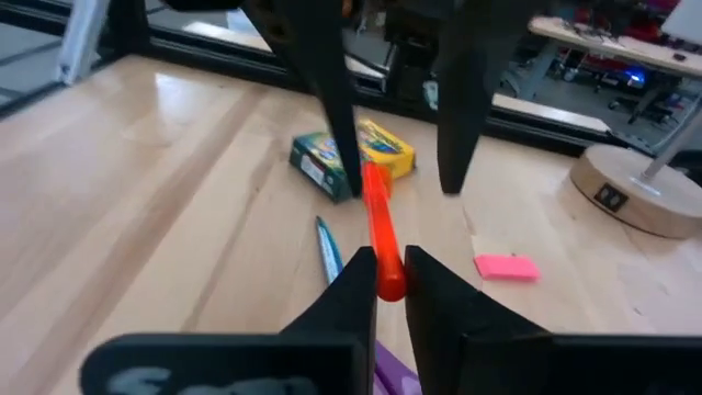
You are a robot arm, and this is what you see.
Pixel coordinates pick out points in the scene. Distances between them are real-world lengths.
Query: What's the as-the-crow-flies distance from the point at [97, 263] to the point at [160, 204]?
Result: Looks like 6.2 cm.
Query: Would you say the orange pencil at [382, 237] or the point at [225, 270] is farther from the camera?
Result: The point at [225, 270] is farther.
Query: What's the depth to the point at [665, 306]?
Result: I'd estimate 29.4 cm.
